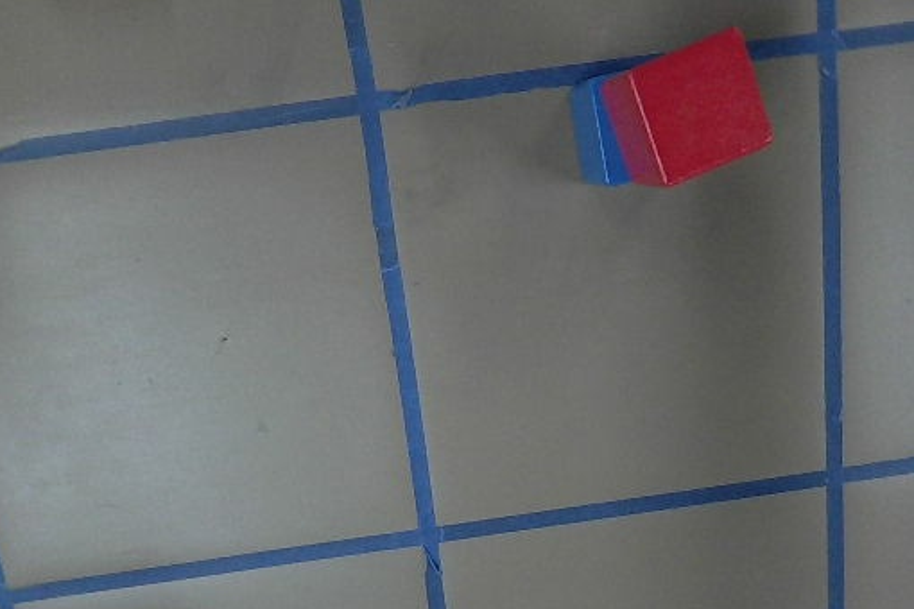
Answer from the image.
breadth of the red block at (689, 115) (cm) = 5.9
the blue block at (601, 160) vs the red block at (689, 115) nearer = red block
